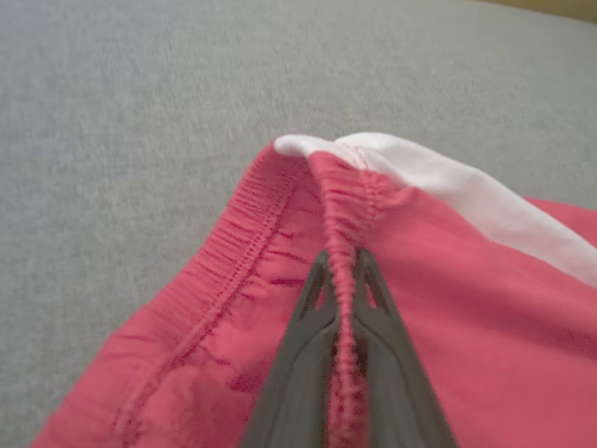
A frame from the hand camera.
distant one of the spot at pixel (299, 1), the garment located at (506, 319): The spot at pixel (299, 1).
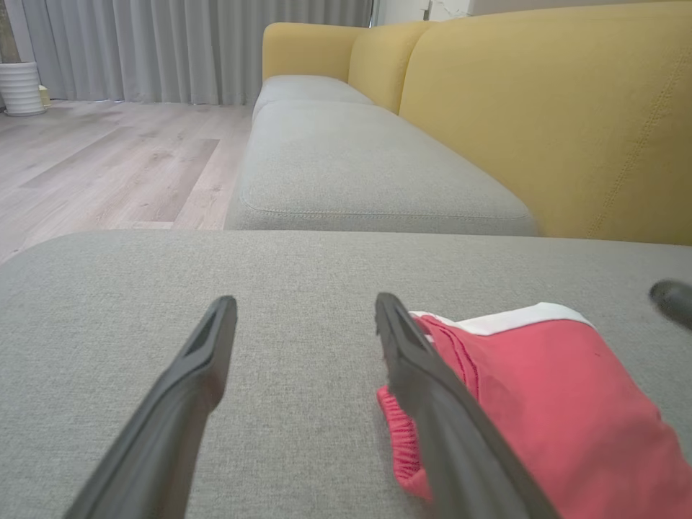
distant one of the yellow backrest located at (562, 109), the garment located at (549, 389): The yellow backrest.
